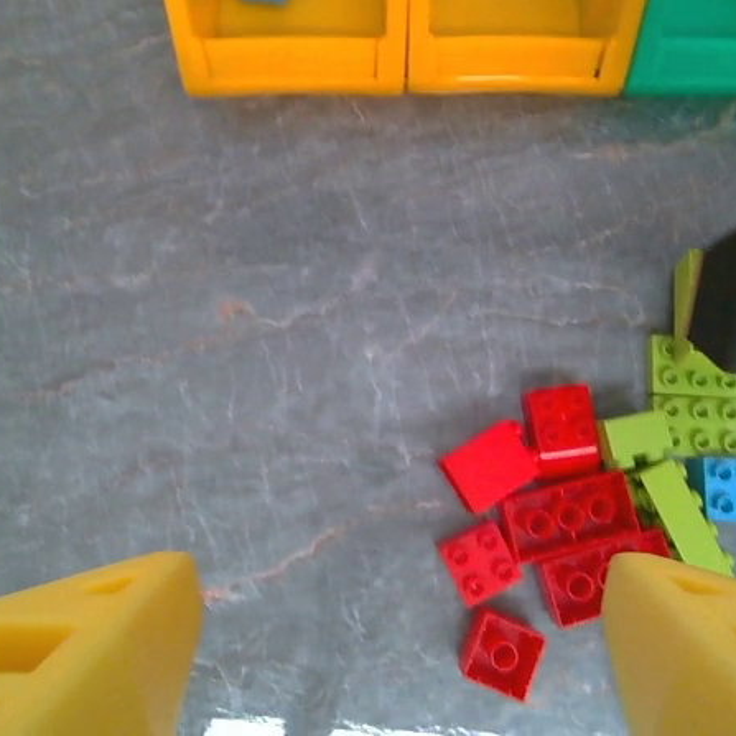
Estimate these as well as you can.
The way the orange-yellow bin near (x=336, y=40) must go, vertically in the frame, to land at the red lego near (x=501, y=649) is down.
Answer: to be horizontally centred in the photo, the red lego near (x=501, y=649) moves left.
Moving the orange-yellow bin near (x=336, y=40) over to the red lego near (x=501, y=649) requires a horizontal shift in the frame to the right.
